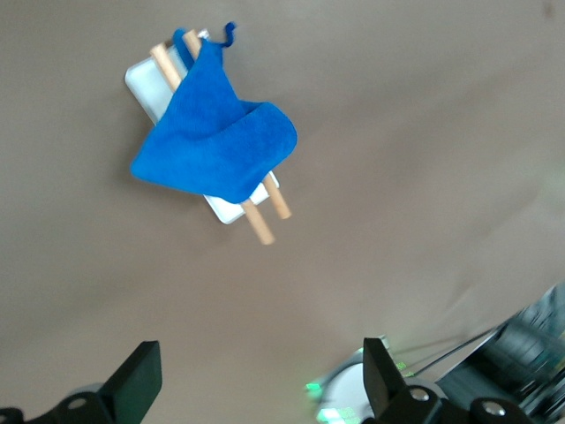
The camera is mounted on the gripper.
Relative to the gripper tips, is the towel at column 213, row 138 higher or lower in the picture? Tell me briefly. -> In the picture, the towel at column 213, row 138 appears higher than the gripper tips.
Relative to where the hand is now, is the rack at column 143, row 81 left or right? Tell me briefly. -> The rack at column 143, row 81? left.
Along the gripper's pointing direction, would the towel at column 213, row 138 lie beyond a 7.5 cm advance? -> Yes.
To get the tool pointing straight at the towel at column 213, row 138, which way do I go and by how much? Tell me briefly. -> Shift 6.2 cm left and 12.4 cm up.
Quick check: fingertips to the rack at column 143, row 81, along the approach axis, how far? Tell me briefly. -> I'd say 27.9 cm.
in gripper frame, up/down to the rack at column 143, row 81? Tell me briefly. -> Go 20.6 cm up.
